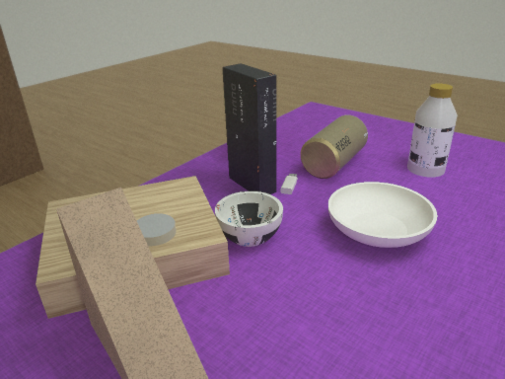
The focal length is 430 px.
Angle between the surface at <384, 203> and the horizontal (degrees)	37°
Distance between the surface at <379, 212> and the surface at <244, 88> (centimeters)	24.2 cm
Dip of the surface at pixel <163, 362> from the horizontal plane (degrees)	45°
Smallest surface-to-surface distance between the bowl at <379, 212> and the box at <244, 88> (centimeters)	9.4 cm
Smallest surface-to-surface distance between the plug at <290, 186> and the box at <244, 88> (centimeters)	0.6 cm
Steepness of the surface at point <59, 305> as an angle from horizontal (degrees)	90°
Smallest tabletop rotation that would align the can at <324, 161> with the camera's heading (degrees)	35°
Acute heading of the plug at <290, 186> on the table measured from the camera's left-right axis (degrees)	74°
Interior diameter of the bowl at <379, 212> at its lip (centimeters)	12.0 cm
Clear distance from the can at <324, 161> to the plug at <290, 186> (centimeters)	1.6 cm
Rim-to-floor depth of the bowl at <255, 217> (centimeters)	3.6 cm
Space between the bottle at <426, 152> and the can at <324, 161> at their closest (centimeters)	7.0 cm
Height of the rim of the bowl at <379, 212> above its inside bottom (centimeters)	3.0 cm
